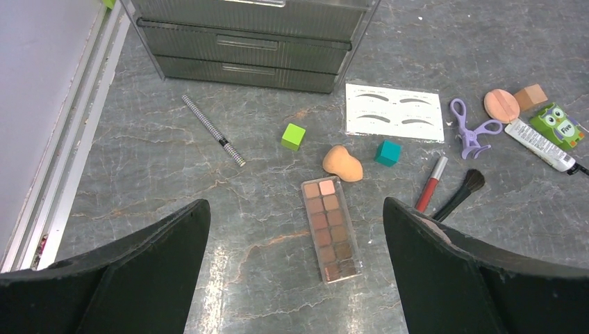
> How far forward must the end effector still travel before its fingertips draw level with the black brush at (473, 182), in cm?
about 17.2 centimeters
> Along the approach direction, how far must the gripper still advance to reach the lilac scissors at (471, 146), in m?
about 0.209 meters
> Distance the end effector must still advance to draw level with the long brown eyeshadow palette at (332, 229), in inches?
about 3.9 inches
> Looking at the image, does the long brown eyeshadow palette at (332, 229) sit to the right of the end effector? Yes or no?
yes
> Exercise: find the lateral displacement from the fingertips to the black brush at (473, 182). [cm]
right: 25.2 centimeters
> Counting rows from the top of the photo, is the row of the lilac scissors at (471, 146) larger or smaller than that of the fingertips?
smaller
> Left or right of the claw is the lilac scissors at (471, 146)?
right
